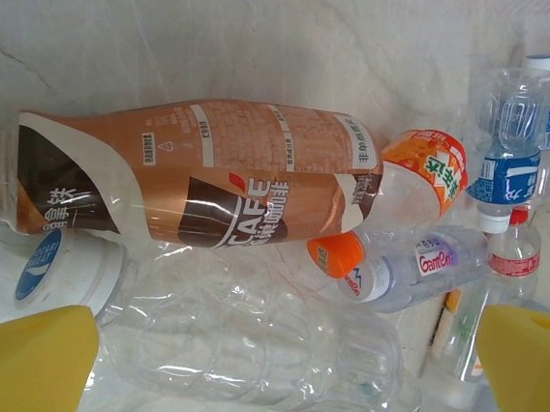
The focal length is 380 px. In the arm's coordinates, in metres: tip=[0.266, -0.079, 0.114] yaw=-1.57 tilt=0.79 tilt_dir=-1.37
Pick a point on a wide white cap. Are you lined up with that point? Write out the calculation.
Wide white cap: pixel (538, 61)
Where the gripper would land if it went straight down: (172, 248)
Offset right in the image ≈ 0.388 m
Offset up in the image ≈ 0.060 m
Image right, in the arm's axes = (cos(yaw), sin(yaw)) = (cos(-1.57), sin(-1.57)) = (0.001, -1.000)
Image up, in the arm's axes = (-sin(yaw), cos(yaw)) = (1.000, 0.001)
Move = offset right × image right + offset up × image up = 0.388 × (0.001, -1.000) + 0.060 × (1.000, 0.001) = (0.060, -0.388) m
Goal = tip + move = (0.266, -0.079) + (0.060, -0.388) = (0.326, -0.467) m
Length of the move = √(0.060² + (-0.388)²) = 0.393 m
Lined up (within 0.02 m)? 0.393 ≥ 0.02, so no
